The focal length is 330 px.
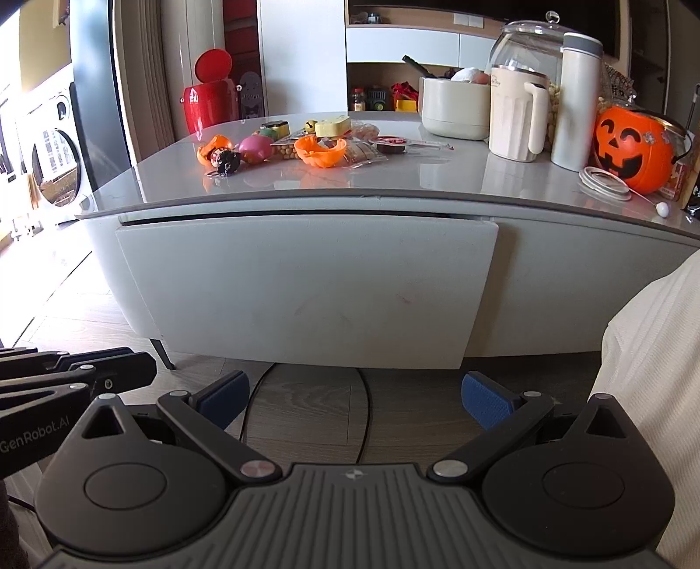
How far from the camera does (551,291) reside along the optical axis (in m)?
0.344

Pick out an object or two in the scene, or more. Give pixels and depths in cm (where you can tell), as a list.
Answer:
- tall flask [575,101]: 31.5 cm
- cream jug [516,118]: 34.2 cm
- pumpkin bucket [635,149]
- drawer [306,289]: 34.6 cm
- bench [420,193]: 28.7 cm

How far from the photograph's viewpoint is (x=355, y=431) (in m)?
0.500

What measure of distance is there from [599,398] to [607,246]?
326 millimetres

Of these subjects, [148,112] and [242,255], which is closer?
[242,255]

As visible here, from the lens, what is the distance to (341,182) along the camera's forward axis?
30.2 cm

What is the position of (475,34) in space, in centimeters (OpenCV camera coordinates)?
(57.2, -125.8, 110.4)

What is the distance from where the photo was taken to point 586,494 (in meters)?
0.039

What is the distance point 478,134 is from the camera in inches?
17.61

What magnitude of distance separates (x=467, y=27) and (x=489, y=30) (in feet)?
0.392

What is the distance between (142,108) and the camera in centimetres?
106.2

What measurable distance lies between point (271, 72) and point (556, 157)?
1.474 metres

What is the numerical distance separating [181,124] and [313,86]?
2.295ft

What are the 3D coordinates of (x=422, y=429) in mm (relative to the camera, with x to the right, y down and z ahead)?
(109, 216, 498)

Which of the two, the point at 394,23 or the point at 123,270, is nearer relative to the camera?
the point at 123,270

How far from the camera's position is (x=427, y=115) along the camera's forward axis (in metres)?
0.472

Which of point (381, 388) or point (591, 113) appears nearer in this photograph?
point (591, 113)

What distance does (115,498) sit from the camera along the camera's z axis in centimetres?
3.7
